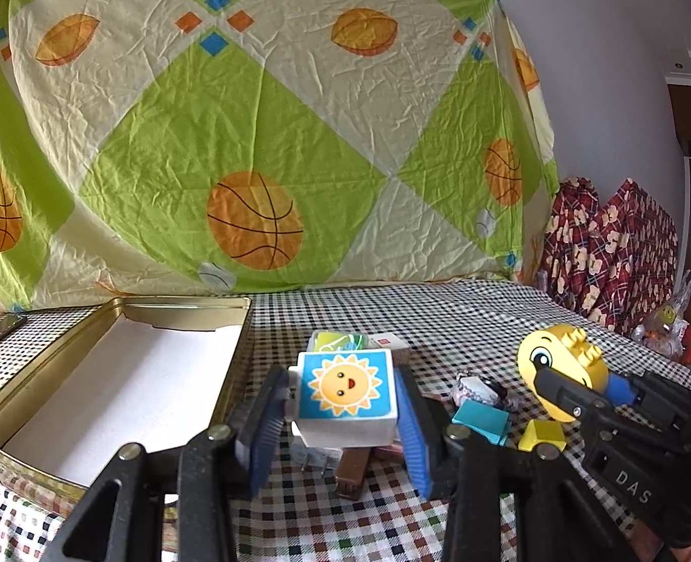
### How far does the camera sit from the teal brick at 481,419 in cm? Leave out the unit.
18.6

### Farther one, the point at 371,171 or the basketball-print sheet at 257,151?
point at 371,171

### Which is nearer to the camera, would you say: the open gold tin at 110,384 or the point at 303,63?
open gold tin at 110,384

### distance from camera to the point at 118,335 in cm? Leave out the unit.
29.7

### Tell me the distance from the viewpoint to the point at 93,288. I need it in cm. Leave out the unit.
39.9

